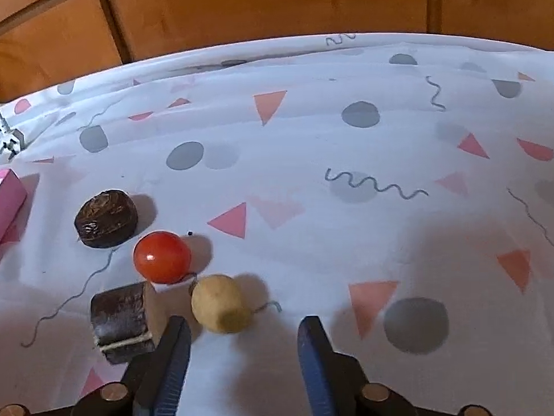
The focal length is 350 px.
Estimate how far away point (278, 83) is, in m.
0.313
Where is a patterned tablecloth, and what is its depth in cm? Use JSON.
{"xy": [422, 187], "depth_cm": 19.8}
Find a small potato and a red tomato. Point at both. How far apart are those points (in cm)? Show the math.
Small potato: at (221, 304), depth ≈ 14.8 cm
Red tomato: at (163, 257), depth ≈ 17.6 cm
Gap in the image plane ≈ 3.6 cm
Depth gap = 17.6 - 14.8 = 2.8 cm
Distance = √(gap in the image plane² + depth gap²) = √(3.6² + 2.8²) = 4.6 cm
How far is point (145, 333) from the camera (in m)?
0.135
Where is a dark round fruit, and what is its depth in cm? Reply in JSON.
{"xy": [107, 218], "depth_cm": 20.5}
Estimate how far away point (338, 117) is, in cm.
25.4
